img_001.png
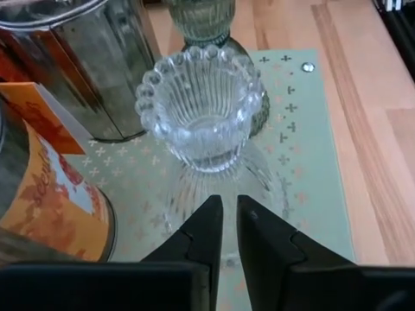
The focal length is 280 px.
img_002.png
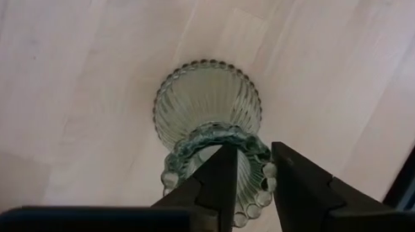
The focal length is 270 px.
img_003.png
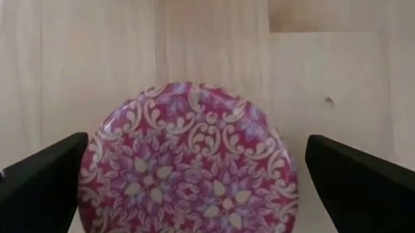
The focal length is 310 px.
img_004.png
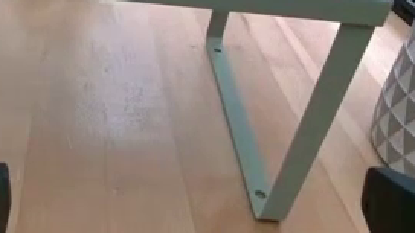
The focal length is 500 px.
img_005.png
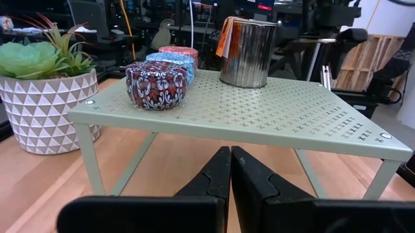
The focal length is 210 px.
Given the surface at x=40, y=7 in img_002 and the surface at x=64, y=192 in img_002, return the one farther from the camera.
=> The surface at x=64, y=192 in img_002
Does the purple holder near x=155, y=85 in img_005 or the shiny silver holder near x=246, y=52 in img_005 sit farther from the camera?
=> The shiny silver holder
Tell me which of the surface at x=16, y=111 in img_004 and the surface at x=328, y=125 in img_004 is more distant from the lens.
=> The surface at x=16, y=111 in img_004
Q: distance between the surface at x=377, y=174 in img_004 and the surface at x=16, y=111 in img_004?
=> 25.8 cm
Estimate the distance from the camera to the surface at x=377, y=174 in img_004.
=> 10.9 cm
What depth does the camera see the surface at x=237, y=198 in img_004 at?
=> 29.0 cm
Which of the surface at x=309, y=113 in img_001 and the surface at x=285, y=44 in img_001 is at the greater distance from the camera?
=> The surface at x=285, y=44 in img_001
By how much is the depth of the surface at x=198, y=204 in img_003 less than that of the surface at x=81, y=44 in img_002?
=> 7.4 cm
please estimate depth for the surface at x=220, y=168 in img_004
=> 30.9 cm
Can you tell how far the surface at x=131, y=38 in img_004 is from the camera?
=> 42.0 cm
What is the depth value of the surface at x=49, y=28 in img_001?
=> 11.9 cm
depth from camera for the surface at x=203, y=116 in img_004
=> 34.9 cm
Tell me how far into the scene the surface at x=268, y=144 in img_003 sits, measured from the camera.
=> 8.4 cm
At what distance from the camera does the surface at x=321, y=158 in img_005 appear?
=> 39.7 cm
